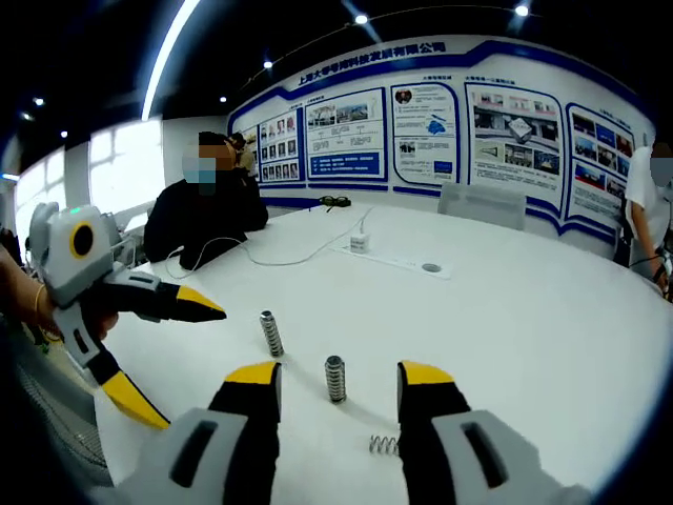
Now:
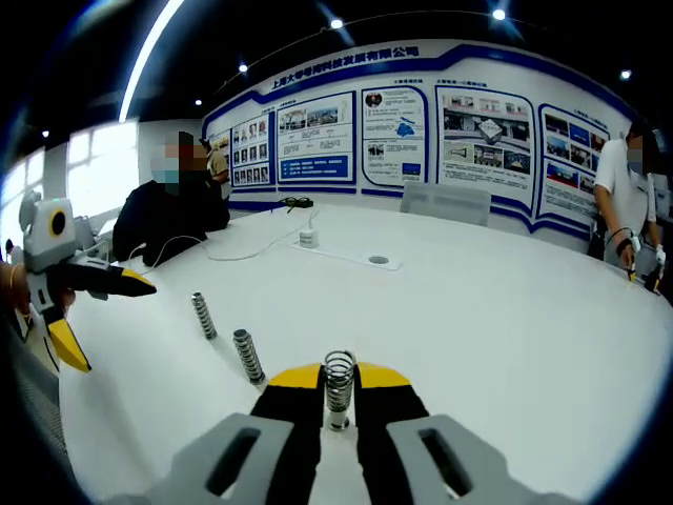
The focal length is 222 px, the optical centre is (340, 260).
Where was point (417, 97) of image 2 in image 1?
[447, 94]
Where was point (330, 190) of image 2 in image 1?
[362, 187]
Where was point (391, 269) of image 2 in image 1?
[444, 278]
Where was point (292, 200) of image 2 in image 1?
[330, 199]
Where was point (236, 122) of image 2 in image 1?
[263, 118]
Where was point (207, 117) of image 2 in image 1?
[233, 113]
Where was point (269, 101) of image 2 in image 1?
[296, 97]
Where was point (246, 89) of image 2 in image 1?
[272, 86]
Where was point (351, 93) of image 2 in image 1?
[380, 89]
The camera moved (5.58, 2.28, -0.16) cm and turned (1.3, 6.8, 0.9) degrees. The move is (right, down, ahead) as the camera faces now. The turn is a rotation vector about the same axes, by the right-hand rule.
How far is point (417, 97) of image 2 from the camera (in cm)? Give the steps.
Same point in image 1: (447, 94)
Lens distortion: too large to triangulate
Estimated depth: about 158.3 cm
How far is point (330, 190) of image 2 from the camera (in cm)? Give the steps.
Same point in image 1: (362, 187)
Lens distortion: small
Without the rotation = (362, 187) rotated by (-1.3, -6.8, -0.9) degrees = (334, 193)
Disparity in x = 334 - 330 = 4 px, too small to triangulate
Estimated depth: about 247.0 cm
